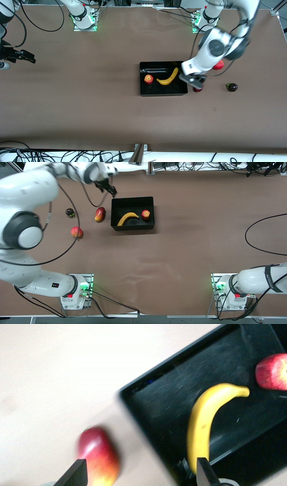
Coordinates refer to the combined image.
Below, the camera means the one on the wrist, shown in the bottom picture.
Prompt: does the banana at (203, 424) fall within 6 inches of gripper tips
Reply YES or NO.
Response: NO

